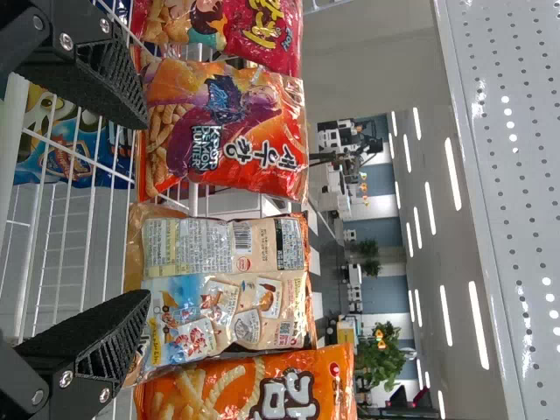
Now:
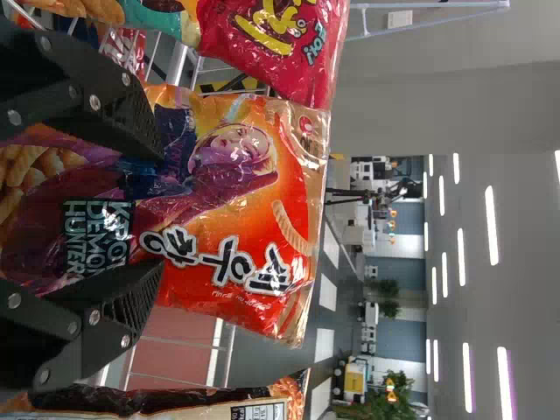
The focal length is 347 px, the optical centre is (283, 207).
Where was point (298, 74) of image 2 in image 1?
[280, 58]
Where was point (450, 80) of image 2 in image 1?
[395, 44]
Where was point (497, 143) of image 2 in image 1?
[443, 96]
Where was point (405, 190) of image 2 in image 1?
[368, 147]
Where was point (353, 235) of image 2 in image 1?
[329, 201]
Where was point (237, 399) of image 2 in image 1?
[276, 216]
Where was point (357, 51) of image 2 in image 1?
[311, 25]
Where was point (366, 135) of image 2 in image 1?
[328, 102]
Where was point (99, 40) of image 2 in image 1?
[160, 50]
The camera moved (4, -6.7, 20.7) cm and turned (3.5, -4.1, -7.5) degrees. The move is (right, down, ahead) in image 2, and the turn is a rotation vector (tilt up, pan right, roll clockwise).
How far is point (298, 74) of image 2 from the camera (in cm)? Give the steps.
In image 1: (280, 58)
Lens distortion: small
With the camera's turn undone = (280, 58) rotated by (-3.5, 4.1, 7.5) degrees = (322, 84)
Parallax in x = 322 - 298 = 24 px
Pixels from centre = 322 - 283 = 39 px
Depth = (focal length * move right - pixels from centre * move ahead) / parallax = (347 * 4 - 39 * 20.7) / 24 = (1388 - 807.3) / 24 = 580.7 / 24 = 24.2 cm
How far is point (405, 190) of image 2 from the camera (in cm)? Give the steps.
In image 1: (368, 147)
Lens distortion: small
With the camera's turn undone = (368, 147) rotated by (-3.5, 4.1, 7.5) degrees = (400, 181)
Parallax in y = 181 - 190 = -9 px, too small to triangulate
Estimated depth ≈ 199.8 cm
